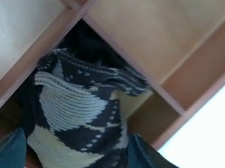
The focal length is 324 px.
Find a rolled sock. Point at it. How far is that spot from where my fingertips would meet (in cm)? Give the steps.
Where the fingertips would meet: at (76, 140), depth: about 14.9 cm
Rolled sock: at (75, 128), depth: about 16.5 cm
Forward = object depth - fingertip depth = 16.5 - 14.9 = 1.6 cm
Right of the fingertips: about -0.1 cm
Down from the fingertips: about -0.4 cm
Straight-line distance = sqrt(forward^2 + right^2 + down^2) = sqrt(1.6^2 + (-0.1)^2 + (-0.4)^2) = 1.7 cm
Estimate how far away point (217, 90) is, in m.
0.189
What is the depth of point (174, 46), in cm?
22.2
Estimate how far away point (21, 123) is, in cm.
21.6
